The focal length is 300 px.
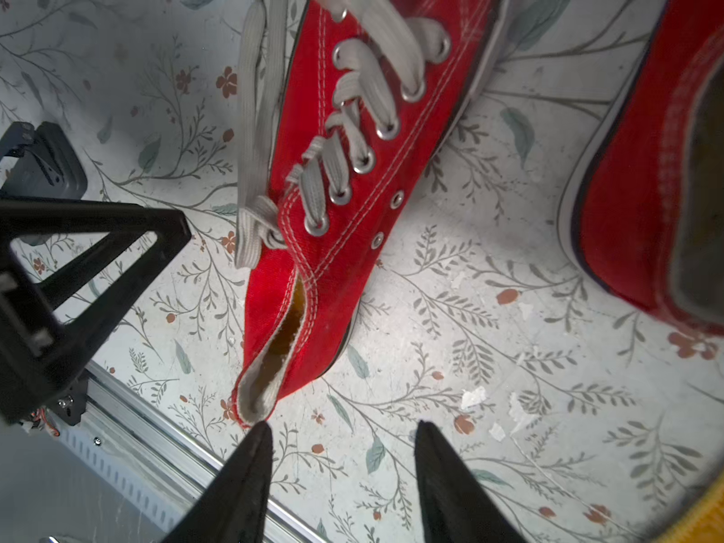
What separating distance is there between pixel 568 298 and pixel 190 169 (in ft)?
0.80

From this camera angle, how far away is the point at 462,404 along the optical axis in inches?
7.43

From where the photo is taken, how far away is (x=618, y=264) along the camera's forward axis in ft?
0.35

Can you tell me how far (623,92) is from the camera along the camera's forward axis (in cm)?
13.7

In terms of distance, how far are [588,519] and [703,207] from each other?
181 mm

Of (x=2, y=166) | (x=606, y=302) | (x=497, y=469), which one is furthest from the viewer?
(x=2, y=166)

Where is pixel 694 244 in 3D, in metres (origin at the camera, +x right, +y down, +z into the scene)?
(0.090, -0.007, 0.087)

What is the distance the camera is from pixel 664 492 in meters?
0.17

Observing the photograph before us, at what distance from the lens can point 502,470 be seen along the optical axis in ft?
0.63

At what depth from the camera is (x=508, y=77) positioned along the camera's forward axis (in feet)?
0.48

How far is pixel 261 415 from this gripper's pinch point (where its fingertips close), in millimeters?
66

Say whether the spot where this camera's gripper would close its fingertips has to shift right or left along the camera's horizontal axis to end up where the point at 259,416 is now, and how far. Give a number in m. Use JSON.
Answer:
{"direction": "left", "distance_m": 0.045}

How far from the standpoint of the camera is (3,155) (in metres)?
0.22

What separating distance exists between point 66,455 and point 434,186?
0.48 meters

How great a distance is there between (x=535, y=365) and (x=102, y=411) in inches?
15.64

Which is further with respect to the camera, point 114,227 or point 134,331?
point 134,331

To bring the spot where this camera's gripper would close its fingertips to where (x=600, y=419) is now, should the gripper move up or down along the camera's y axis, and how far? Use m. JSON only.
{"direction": "down", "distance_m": 0.024}

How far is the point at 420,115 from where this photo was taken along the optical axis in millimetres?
118

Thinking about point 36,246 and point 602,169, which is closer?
point 602,169

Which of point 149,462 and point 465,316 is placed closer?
point 465,316

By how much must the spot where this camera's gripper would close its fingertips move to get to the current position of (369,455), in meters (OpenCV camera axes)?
(0.009, 0.071, 0.121)

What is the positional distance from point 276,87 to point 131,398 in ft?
0.97

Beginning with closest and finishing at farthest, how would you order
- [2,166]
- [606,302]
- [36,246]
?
1. [606,302]
2. [2,166]
3. [36,246]

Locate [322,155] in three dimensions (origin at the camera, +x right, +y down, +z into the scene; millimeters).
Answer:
(-16, -42, 117)

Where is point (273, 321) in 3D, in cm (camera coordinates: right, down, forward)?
(-4.7, 2.4, 15.7)

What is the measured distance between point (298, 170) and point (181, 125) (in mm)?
144

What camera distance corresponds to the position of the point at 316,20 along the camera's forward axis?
135mm
